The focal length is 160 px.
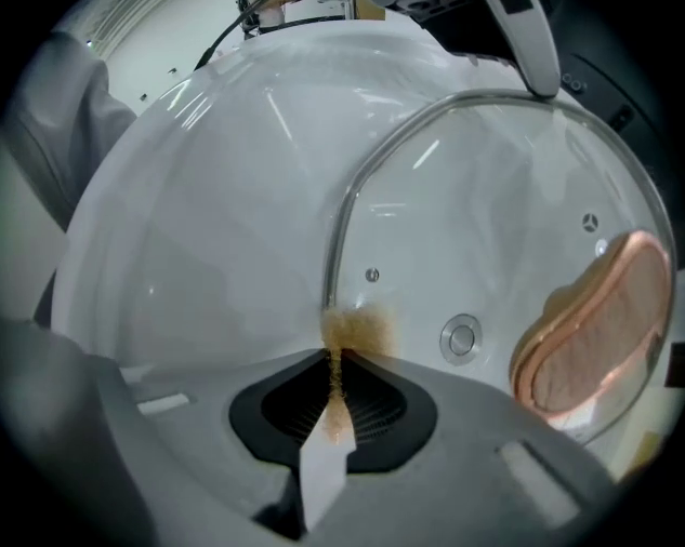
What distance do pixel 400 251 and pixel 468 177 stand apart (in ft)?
0.372

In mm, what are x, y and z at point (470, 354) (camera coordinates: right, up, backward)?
(147, -93, -150)

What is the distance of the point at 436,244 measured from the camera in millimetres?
160

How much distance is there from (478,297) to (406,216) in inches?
5.08

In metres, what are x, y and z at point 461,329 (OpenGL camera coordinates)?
(0.135, -0.064, -0.158)

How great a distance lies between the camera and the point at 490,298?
0.157 m

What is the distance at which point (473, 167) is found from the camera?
12.7 cm

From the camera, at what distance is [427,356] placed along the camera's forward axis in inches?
5.97

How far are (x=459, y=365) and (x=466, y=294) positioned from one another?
0.268 feet

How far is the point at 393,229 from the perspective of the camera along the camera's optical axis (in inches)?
6.16

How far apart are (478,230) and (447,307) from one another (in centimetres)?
10.1

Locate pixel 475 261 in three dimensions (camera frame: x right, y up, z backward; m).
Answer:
(0.157, 0.014, -0.162)

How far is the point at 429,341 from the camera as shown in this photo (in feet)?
0.510

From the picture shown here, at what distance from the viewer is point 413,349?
15.1cm

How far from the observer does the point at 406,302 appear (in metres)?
0.158

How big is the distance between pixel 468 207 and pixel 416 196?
0.073 meters

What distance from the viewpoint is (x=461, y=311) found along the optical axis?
0.526 feet

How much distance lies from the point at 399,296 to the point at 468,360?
4.57 inches
